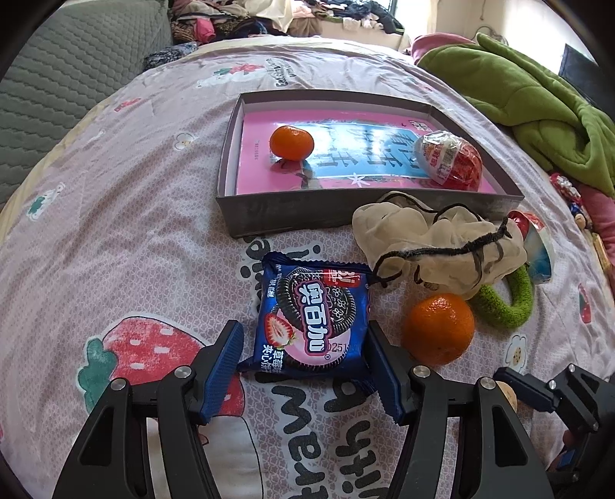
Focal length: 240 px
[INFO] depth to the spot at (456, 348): 9.7 cm
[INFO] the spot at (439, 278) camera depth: 9.4 cm
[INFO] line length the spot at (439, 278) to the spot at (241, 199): 11.7 cm
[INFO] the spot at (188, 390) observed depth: 6.7 cm
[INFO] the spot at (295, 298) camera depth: 11.1 cm
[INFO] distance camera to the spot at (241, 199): 13.7 cm
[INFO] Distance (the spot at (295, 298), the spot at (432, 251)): 6.6 cm
